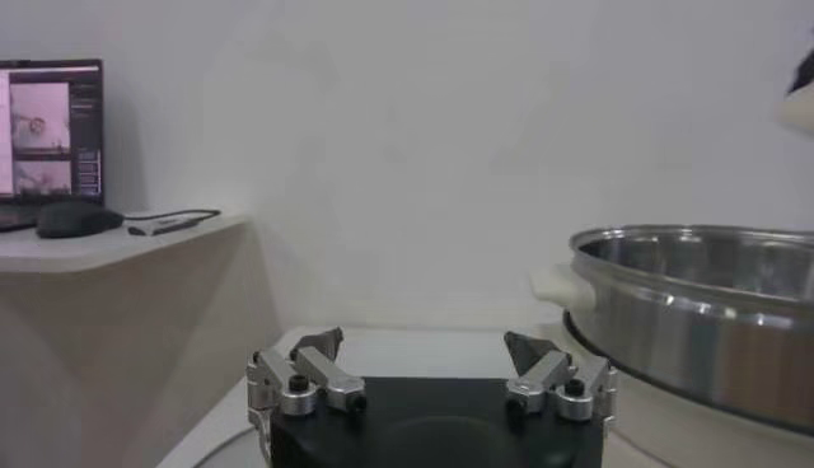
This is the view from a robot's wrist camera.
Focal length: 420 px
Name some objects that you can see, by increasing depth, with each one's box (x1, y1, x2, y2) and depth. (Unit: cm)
1. stainless steel pot: [533, 225, 814, 435], 24.0 cm
2. black computer mouse: [37, 201, 125, 239], 51.5 cm
3. laptop: [0, 60, 104, 231], 70.1 cm

